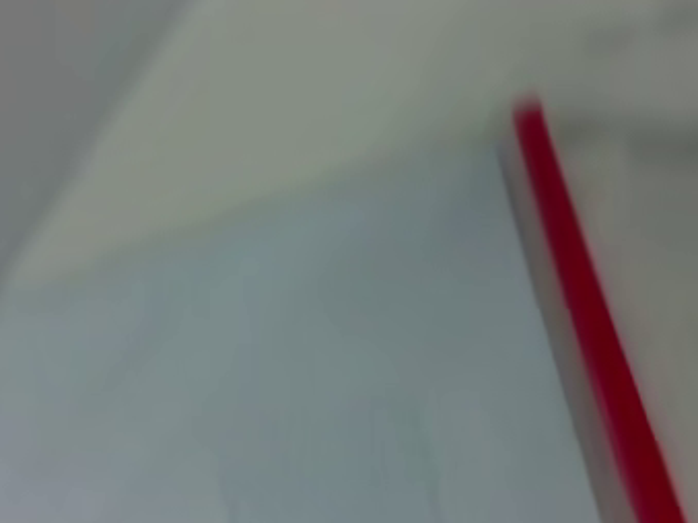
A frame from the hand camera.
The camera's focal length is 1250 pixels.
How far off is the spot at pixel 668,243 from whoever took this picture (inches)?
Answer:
15.2
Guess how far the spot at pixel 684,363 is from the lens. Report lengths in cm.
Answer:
35.6
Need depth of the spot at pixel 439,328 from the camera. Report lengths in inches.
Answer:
15.4
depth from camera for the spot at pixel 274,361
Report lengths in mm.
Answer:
408
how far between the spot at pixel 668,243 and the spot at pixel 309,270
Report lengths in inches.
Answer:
4.6
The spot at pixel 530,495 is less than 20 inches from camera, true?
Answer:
Yep.
